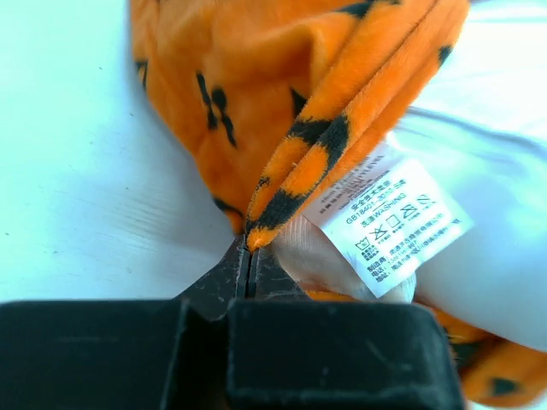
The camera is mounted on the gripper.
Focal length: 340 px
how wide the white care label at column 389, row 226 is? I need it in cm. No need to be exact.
5 cm
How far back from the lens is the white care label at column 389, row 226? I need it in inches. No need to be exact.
6 in
